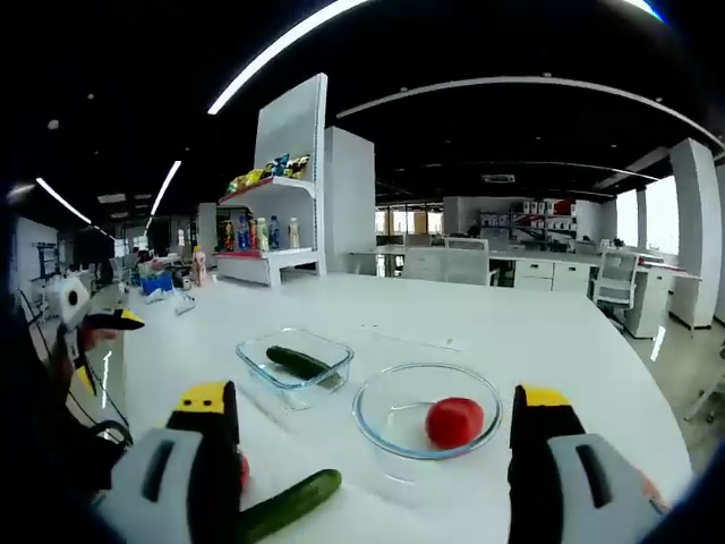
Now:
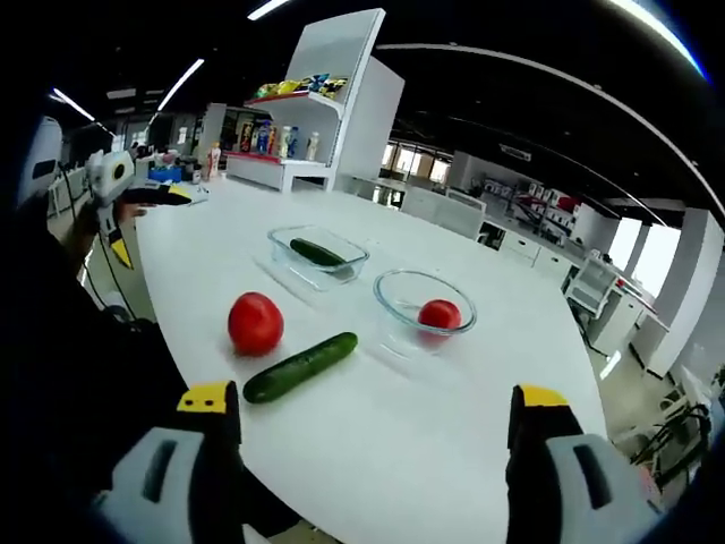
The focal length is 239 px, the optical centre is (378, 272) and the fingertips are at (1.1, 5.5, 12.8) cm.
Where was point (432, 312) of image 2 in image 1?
[441, 419]
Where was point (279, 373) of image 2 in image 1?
[244, 528]
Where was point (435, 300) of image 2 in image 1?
[444, 401]
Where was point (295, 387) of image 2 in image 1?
[262, 538]
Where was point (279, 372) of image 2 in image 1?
[244, 527]
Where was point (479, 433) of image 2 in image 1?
out of view
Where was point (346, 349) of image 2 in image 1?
[322, 495]
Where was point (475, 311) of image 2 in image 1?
[500, 399]
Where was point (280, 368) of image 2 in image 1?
[246, 523]
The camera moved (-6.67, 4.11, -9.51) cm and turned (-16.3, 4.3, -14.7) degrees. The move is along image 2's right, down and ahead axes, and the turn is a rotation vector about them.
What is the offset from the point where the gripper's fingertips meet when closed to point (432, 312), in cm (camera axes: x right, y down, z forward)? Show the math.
In image 1: (441, 419)
Lens distortion: large, but it mostly cancels out here
Without the rotation = (441, 419) rotated by (16.3, -4.3, 14.7) degrees = (390, 344)
Disparity in x = 390 - 432 = -42 px
Pixels from centre = 390 - 378 = 12 px
Depth = (focal length * move right - pixels from centre * move ahead) / disparity = (239 * (-6.67) - 12 * (-9.51)) / (-42) = (-1594.13 - (-114.12)) / (-42) = -1480.01 / (-42) = 35.2 cm
Right of the camera ~ 8.1 cm
Down from the camera ~ 6.0 cm
From the fingertips = (right, down, depth) - fingertips = (8.1, 6.0, 35.2) - (1.1, 5.5, 12.8) = (7.0, 0.5, 22.4) cm
Would closing now pinch that exact spot? no
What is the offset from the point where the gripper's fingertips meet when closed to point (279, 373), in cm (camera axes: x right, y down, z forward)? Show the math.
In image 1: (244, 528)
Lens distortion: too large to triangulate
Depth by eye ~ 21.3 cm
Right of the camera ~ -10.1 cm
Down from the camera ~ 10.3 cm
From the fingertips = (right, down, depth) - fingertips = (-10.1, 10.3, 21.3) - (1.1, 5.5, 12.8) = (-11.2, 4.8, 8.5) cm
Would closing now pinch that exact spot? no
